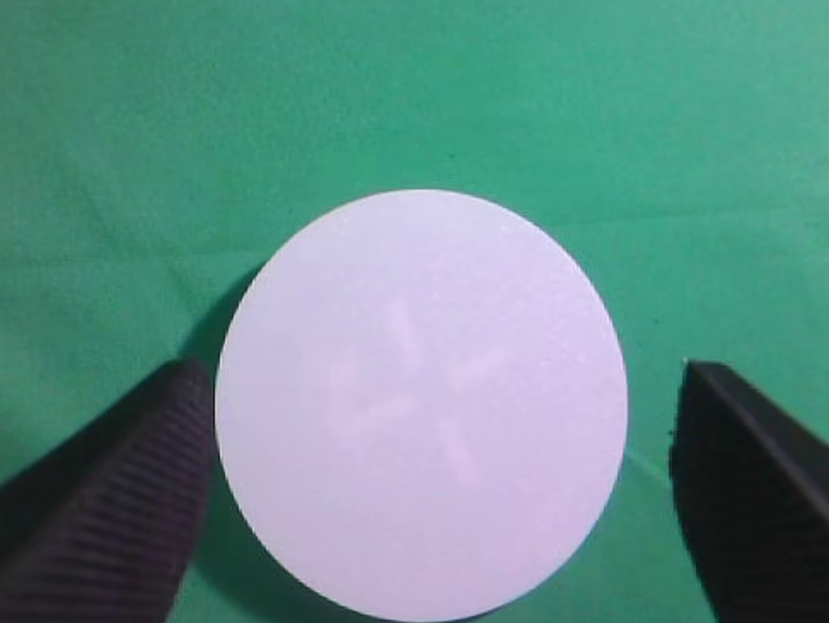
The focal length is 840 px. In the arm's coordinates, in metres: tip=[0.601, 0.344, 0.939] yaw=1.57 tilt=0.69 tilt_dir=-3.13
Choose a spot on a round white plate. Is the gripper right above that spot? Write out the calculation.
Round white plate: at (423, 378)
Going straight down, the gripper lands at: (442, 454)
Error right in the picture ≈ -0.006 m
Error up in the picture ≈ 0.021 m
Picture right, in the arm's axes = (cos(yaw), sin(yaw)) = (cos(1.57), sin(1.57)) = (0.001, 1.000)
Picture up, in the arm's axes = (-sin(yaw), cos(yaw)) = (-1.000, 0.001)
Move = error right × picture right + error up × picture up = -0.006 × (0.001, 1.000) + 0.021 × (-1.000, 0.001) = (-0.021, -0.006) m
Target = tip + move = (0.601, 0.344) + (-0.021, -0.006) = (0.580, 0.338) m
Distance to move = √((-0.021)² + (-0.006)²) = 0.022 m
Lined up (within 0.02 m)? 0.022 ≥ 0.02, so no
